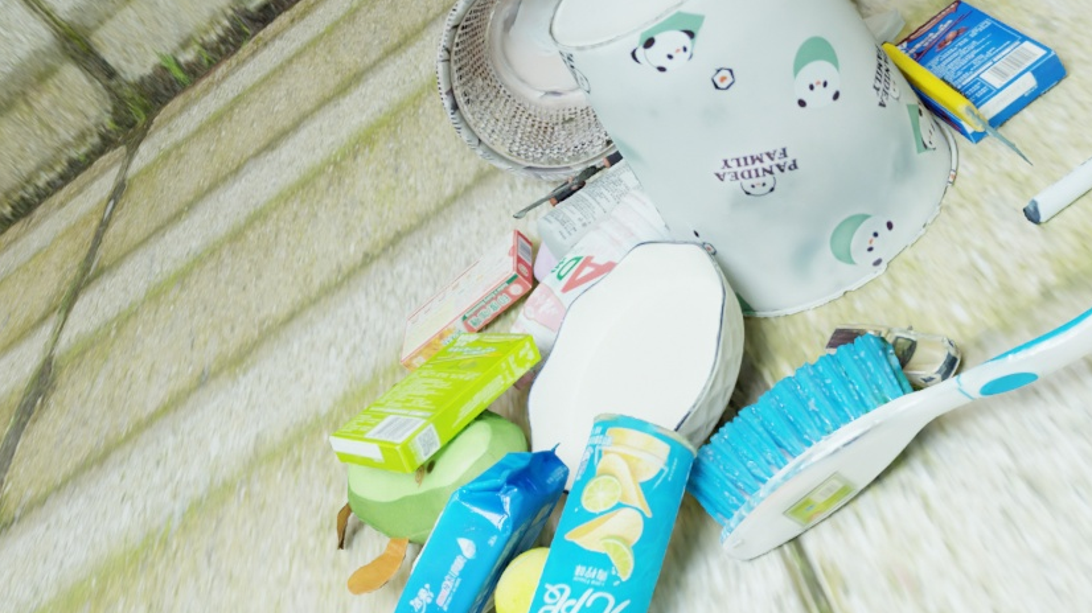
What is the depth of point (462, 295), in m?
1.156
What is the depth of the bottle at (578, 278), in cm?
103.3
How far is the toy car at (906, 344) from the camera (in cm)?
78.0
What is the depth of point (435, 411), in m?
0.917
